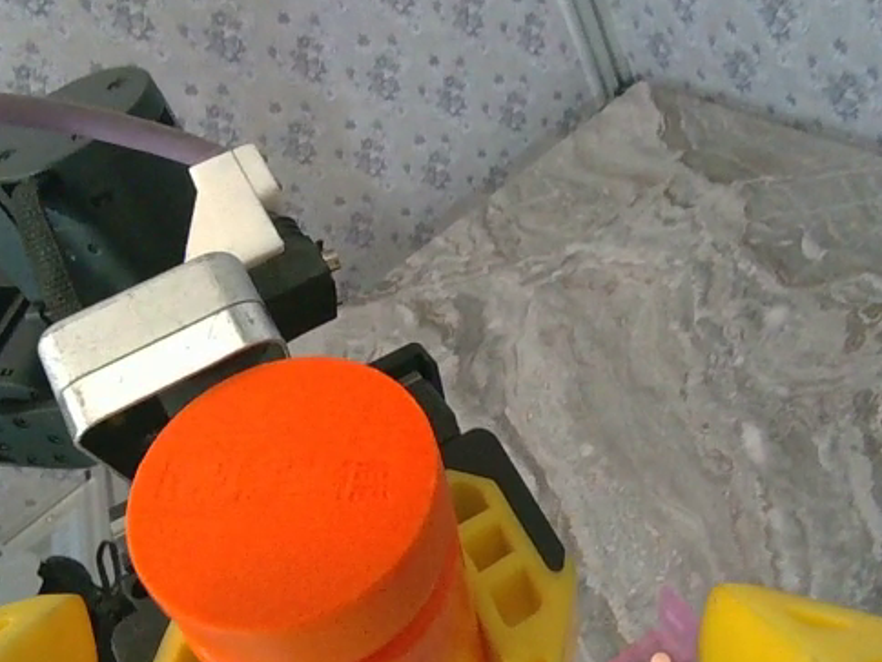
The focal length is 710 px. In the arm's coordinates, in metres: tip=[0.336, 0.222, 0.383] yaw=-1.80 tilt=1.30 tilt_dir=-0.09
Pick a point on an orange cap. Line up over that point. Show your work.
Orange cap: at (290, 518)
Where the gripper would land: (396, 624)
Gap right in the image ≈ -0.012 m
Gap up in the image ≈ 0.015 m
Image right, in the arm's axes = (cos(yaw), sin(yaw)) = (cos(-1.80), sin(-1.80)) = (-0.227, -0.974)
Image up, in the arm's axes = (-sin(yaw), cos(yaw)) = (0.974, -0.227)
Move = gap right · image right + gap up · image up = -0.012 · (-0.227, -0.974) + 0.015 · (0.974, -0.227) = (0.017, 0.008) m
Goal = tip + move = (0.336, 0.222) + (0.017, 0.008) = (0.353, 0.230) m
Length of the move = √(0.017² + 0.008²) = 0.019 m
Lined up to begin with (within 0.02 m)? 0.019 < 0.02, so yes
